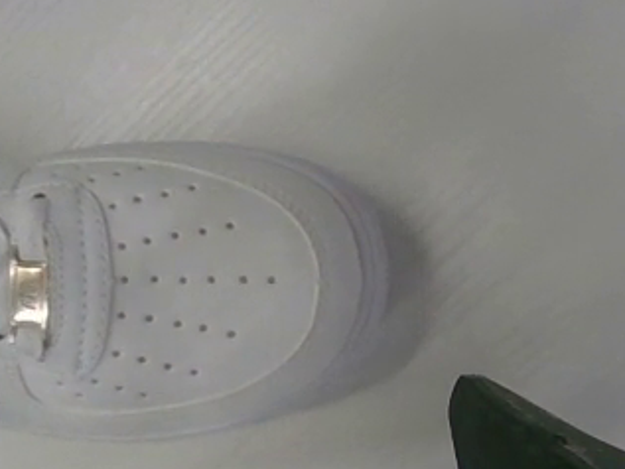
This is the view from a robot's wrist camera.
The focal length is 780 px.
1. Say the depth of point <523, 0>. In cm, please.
about 26.7 cm
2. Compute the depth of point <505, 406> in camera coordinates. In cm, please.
about 12.6 cm
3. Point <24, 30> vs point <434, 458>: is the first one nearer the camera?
no
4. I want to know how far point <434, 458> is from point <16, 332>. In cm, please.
about 14.3 cm
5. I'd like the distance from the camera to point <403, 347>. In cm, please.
about 26.8 cm
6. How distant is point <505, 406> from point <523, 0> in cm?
about 18.0 cm
